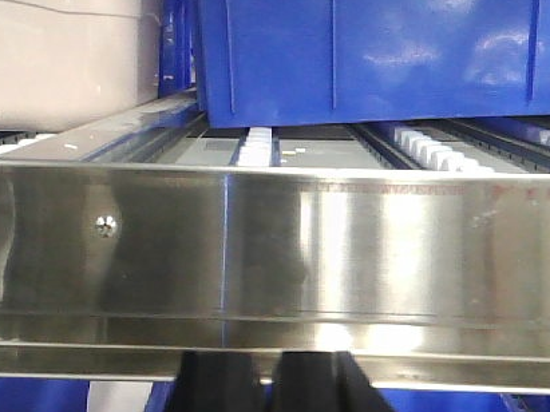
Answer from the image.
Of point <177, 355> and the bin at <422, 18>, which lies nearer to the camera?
Point <177, 355>
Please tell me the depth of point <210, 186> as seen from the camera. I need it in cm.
Approx. 26.4 cm
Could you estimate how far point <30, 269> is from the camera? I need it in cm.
Approx. 27.3 cm
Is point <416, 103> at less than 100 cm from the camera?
Yes
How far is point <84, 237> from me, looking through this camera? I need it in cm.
Approx. 27.1 cm
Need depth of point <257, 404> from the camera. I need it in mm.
Approx. 96 mm
